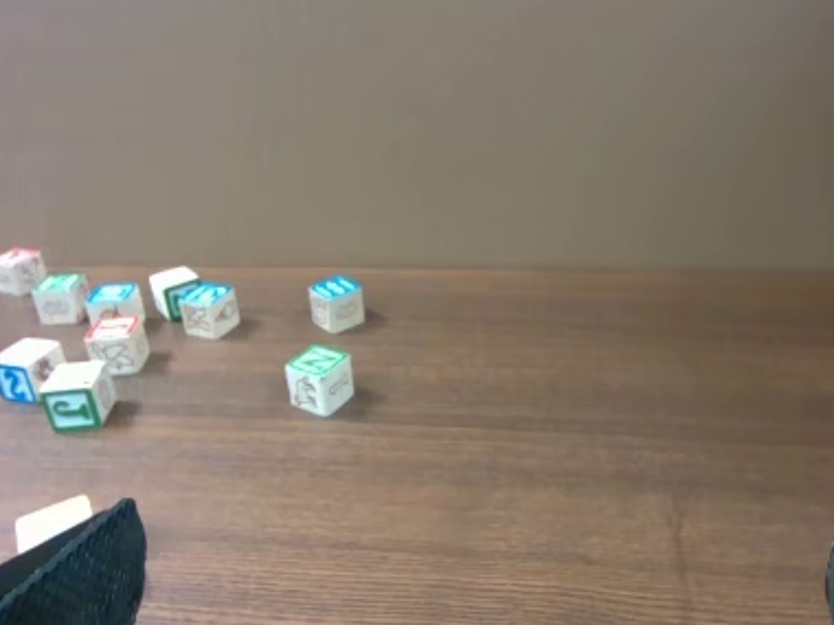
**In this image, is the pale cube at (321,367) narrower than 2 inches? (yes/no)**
yes

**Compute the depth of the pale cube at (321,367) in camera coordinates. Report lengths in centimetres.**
I'd estimate 43 centimetres.

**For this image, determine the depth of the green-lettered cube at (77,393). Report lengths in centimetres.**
It's 42 centimetres away.

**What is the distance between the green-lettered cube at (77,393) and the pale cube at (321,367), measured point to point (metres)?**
approx 0.14 metres

